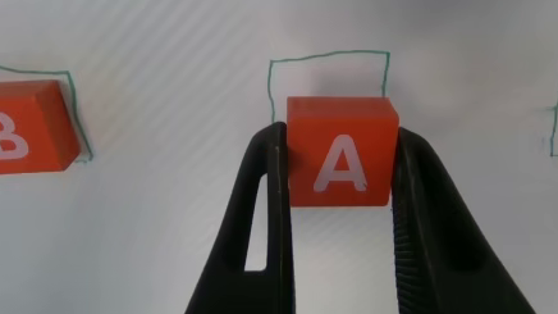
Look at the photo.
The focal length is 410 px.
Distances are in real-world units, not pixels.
What's the length of the vector from the spot at pixel 402,250 to the spot at pixel 452,94? Roughly is fine.
Answer: 8 centimetres
Camera distance of the spot at pixel 316,245? Roughly is fine.
Answer: 19 centimetres
Which is nearer to the camera, would you say: the spot at pixel 402,250 or the spot at pixel 540,312?
Answer: the spot at pixel 402,250
How much distance separates the camera from the spot at pixel 452,94? Roughly is fine.
Answer: 15 centimetres
Give me the depth of the spot at pixel 412,98. Roughly is fine.
Answer: 15 centimetres
For this photo, is the spot at pixel 82,115 or the spot at pixel 36,218 closer to the camera?
Answer: the spot at pixel 82,115
Distance from the spot at pixel 412,98 to the spot at pixel 316,245? Roughly is fine.
Answer: 8 centimetres
What's the as-the-crow-flies distance from the spot at pixel 540,312 to the spot at pixel 82,115? Roughly is fine.
Answer: 24 centimetres
